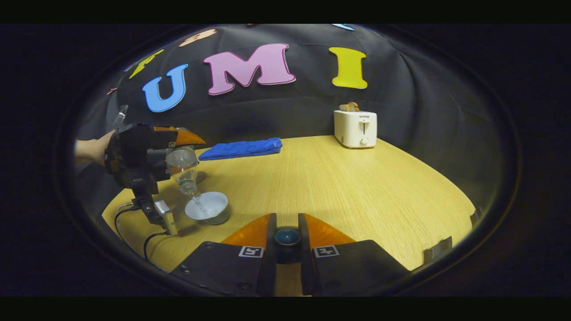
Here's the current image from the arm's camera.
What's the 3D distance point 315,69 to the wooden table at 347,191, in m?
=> roughly 0.604m
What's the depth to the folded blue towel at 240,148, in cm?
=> 60.1cm.
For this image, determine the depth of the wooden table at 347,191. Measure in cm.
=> Around 28.8cm.
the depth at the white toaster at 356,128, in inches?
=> That's 18.7in.
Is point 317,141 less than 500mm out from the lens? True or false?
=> False.
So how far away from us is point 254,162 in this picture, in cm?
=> Estimated at 49.9cm.
